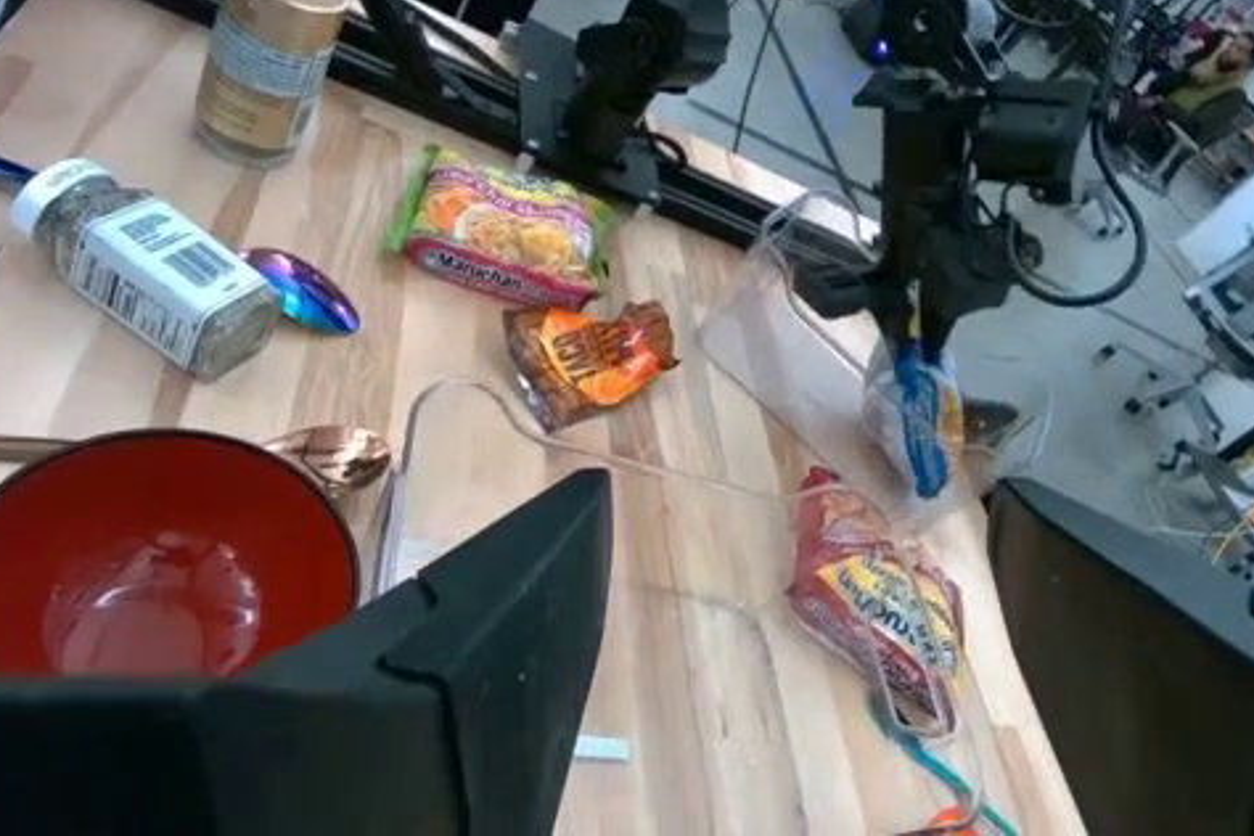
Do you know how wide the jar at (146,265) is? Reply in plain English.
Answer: Looks like 2.1 in.
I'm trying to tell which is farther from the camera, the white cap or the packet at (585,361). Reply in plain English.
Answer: Probably the packet.
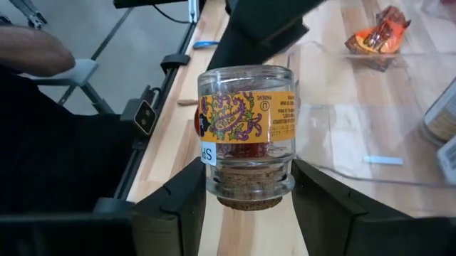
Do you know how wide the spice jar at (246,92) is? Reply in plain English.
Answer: Looks like 1.4 in.
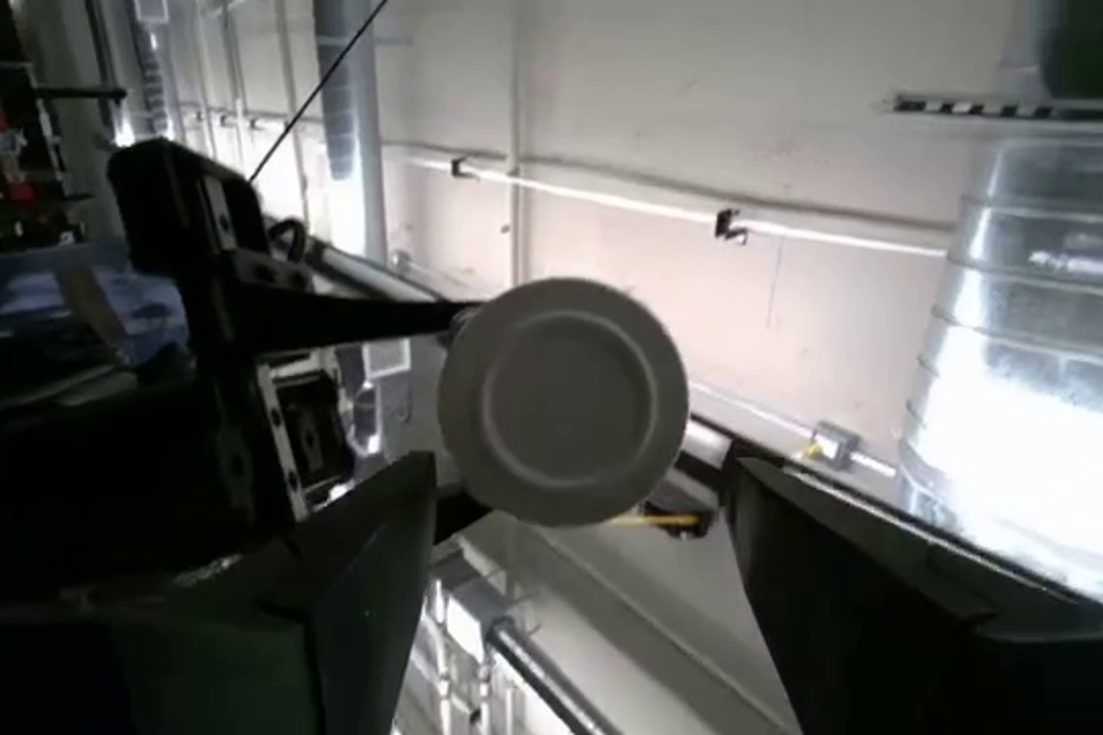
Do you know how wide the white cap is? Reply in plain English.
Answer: Looks like 1.7 in.
